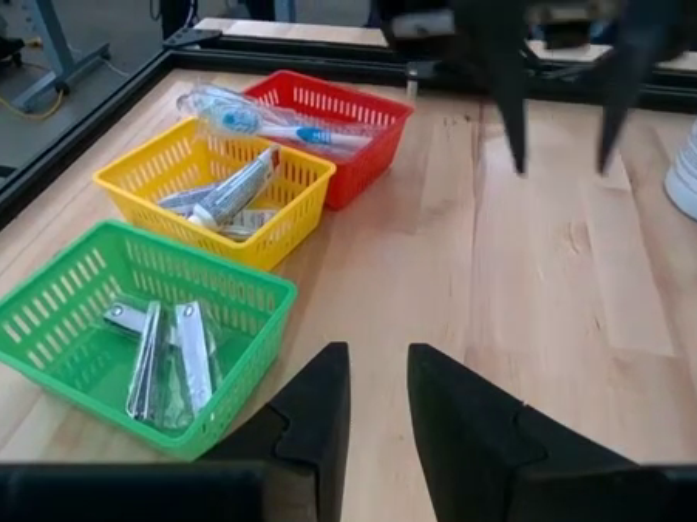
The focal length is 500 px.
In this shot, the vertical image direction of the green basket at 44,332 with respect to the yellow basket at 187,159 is down.
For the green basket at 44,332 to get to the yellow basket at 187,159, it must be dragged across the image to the right.
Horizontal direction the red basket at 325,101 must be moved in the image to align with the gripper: right.
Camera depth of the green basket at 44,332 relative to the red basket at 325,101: closer.
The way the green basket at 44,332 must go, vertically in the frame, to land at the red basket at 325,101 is up.
